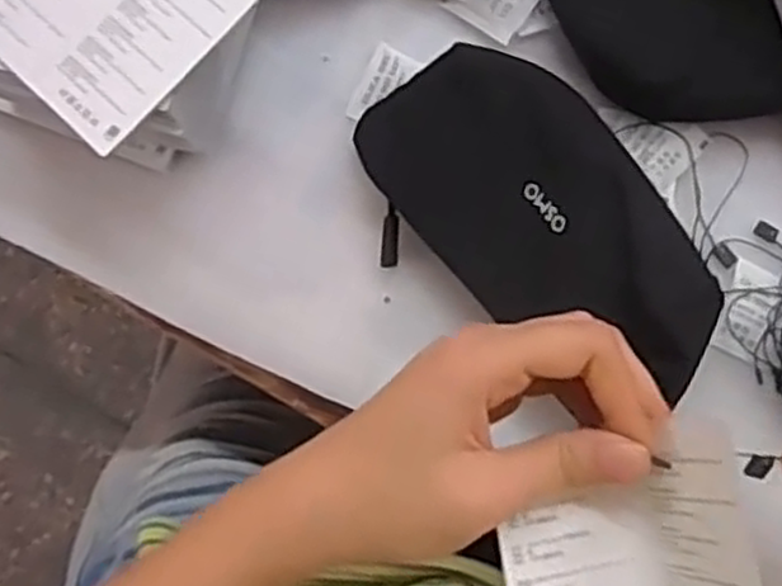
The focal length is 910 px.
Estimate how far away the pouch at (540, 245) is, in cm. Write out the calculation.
Opposite edges: (390, 91), (684, 397)
Real span ≈ 18.3 cm
Apparent span = √((684 − 390)² + (397 − 91)²) = 424 px
Distance from the camera = focal length × real span ÷ apparent span = 910 × 18.3 ÷ 424 = 39.3 cm
